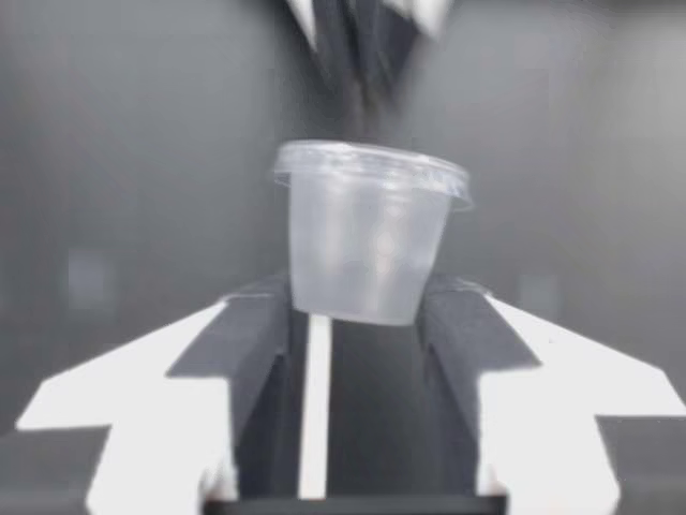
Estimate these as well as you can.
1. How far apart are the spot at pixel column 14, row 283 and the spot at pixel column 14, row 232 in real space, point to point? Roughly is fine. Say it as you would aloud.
two centimetres
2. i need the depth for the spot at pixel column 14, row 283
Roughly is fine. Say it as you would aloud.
thirty centimetres
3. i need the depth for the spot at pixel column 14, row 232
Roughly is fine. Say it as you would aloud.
thirty centimetres
